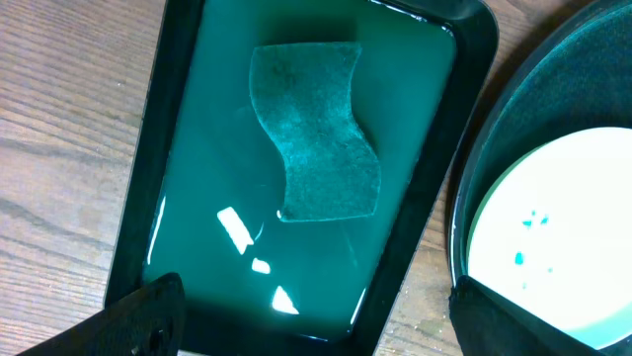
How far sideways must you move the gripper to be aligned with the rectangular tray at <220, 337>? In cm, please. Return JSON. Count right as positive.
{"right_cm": -7.5}
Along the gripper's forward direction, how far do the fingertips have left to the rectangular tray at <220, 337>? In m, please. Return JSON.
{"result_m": 0.097}
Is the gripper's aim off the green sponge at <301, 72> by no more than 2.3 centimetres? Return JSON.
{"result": false}
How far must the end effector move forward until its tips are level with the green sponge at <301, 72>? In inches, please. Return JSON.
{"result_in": 5.1}
